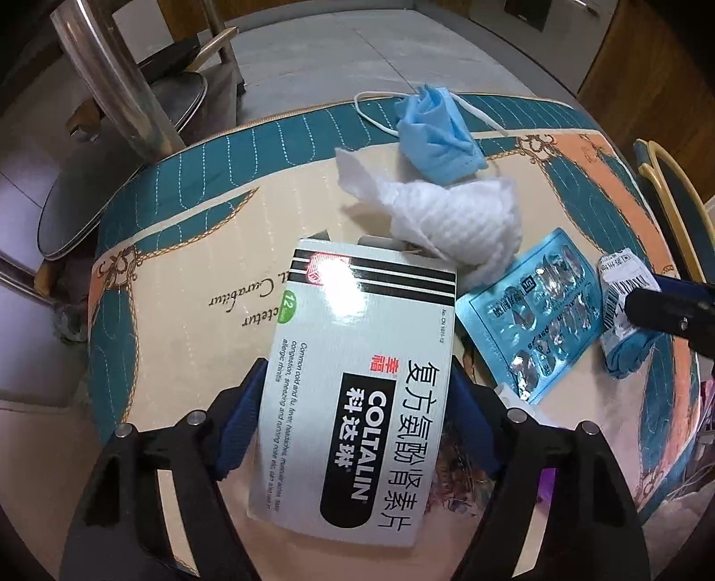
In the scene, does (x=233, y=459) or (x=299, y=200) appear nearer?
(x=233, y=459)

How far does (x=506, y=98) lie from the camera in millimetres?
176

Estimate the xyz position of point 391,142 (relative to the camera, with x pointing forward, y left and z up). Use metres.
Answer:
(0.157, -0.024, 0.097)

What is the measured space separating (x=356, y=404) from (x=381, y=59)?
2.873ft

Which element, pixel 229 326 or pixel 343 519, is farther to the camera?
pixel 229 326

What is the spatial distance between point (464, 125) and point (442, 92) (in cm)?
4.0

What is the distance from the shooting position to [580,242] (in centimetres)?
13.6

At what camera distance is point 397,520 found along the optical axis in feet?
0.259

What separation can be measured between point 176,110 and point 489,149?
307 mm

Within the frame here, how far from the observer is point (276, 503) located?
82mm

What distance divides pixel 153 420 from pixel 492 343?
0.179 m

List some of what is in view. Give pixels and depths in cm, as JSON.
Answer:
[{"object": "crumpled blue face mask", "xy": [437, 134], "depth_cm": 11.3}, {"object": "white medicine box", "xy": [357, 357], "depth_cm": 10.1}, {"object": "blue blister pack", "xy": [531, 313], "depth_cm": 11.4}, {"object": "crumpled white tissue", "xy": [446, 219], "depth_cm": 10.0}]

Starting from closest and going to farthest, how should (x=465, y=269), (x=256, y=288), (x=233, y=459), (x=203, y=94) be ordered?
(x=233, y=459) < (x=465, y=269) < (x=256, y=288) < (x=203, y=94)

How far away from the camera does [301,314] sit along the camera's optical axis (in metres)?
0.106

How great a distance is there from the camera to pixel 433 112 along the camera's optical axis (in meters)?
0.118

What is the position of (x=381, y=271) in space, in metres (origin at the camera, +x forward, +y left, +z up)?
(0.111, -0.011, 0.009)

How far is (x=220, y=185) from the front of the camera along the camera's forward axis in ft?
0.489

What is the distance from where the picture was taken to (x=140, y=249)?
13.9 cm
